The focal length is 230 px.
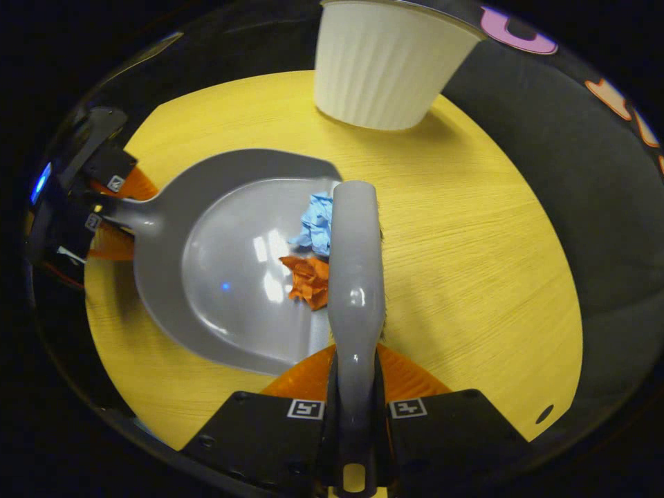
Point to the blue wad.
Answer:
(315,225)

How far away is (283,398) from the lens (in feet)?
0.222

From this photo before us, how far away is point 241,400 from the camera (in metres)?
0.063

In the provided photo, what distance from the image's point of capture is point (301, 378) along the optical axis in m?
0.090

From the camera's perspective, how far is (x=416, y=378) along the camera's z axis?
81 mm

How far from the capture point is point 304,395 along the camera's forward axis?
76mm

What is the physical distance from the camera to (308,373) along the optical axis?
95 mm

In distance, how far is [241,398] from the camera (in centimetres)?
6.5

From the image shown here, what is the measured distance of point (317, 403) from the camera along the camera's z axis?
6.5 cm
